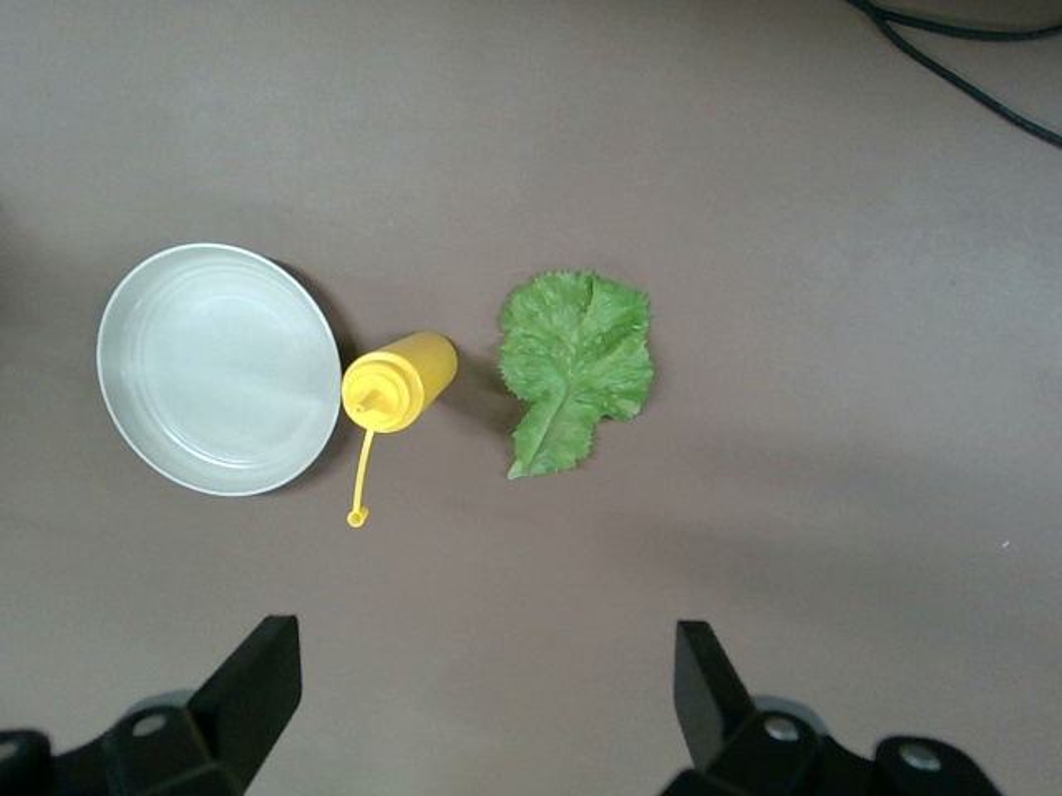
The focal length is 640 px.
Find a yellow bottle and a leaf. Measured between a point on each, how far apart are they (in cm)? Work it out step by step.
Yellow bottle: pixel (392, 382), depth ≈ 35.6 cm
Leaf: pixel (576, 360), depth ≈ 48.1 cm
Difference in the image plane ≈ 11.2 cm
Depth difference = 48.1 - 35.6 = 12.5 cm
Total distance = √(difference in the image plane² + depth difference²) = √(11.2² + 12.5²) = 16.8 cm
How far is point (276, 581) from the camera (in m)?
0.556
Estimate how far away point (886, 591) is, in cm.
50.9
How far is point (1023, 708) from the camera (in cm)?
51.8
